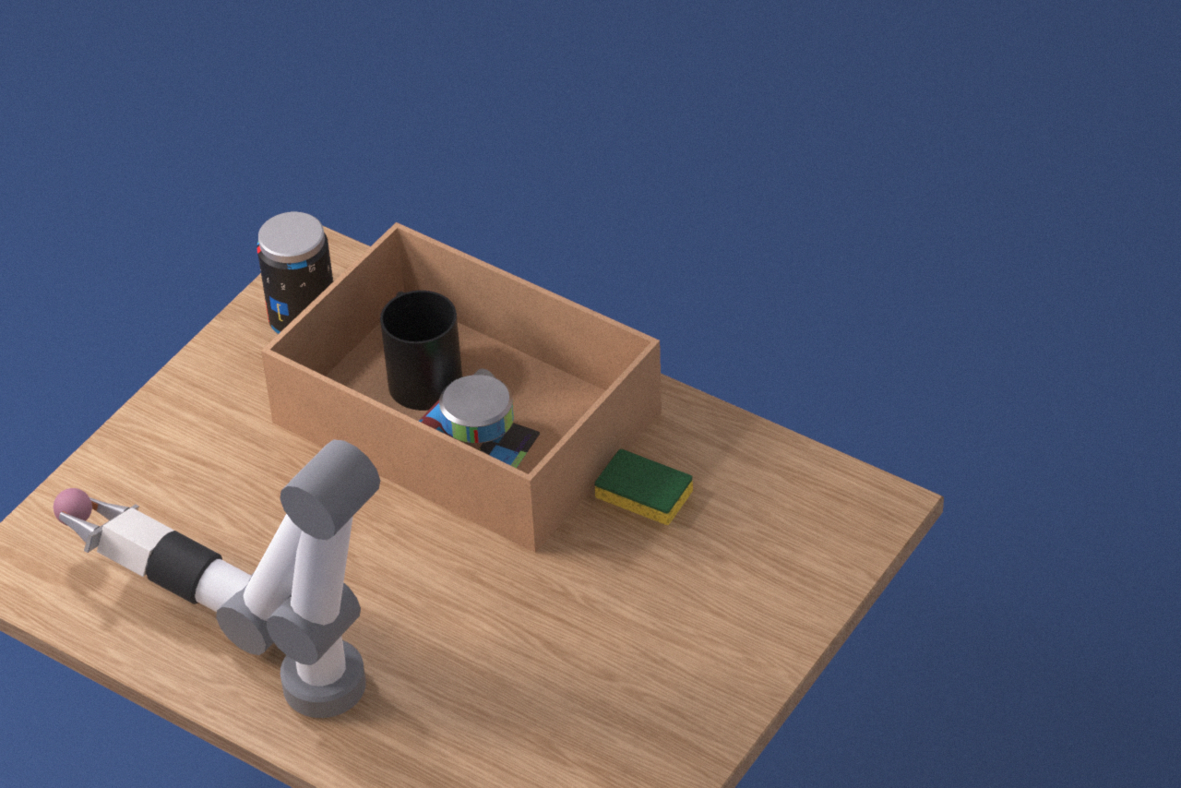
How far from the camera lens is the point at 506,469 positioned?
3210 mm

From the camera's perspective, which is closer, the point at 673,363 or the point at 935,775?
the point at 935,775

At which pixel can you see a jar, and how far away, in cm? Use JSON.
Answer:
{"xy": [292, 265], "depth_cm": 344.5}

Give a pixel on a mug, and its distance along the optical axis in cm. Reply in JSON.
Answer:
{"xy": [420, 347], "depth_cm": 336.6}

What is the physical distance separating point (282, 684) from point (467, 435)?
0.381m

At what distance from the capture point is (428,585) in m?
3.253

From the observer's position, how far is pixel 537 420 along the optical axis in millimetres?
3423

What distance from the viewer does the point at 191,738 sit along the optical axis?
408.5 cm

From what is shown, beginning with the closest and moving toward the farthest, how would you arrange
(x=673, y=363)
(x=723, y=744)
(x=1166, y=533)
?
(x=723, y=744), (x=1166, y=533), (x=673, y=363)

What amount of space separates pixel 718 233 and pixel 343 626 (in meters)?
1.852

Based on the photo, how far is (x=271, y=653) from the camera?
3192 millimetres

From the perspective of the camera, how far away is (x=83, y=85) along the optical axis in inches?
201.04

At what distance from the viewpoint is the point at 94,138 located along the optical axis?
5004mm

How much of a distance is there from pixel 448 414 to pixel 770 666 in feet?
1.573

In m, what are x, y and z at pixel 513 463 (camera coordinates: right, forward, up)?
(-0.089, 3.374, -0.081)

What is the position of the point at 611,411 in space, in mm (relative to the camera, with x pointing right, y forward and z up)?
(24, 3306, -20)

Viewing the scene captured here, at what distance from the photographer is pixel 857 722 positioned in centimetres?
406.5

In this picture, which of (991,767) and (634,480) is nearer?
(634,480)

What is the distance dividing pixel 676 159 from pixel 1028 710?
1279 millimetres
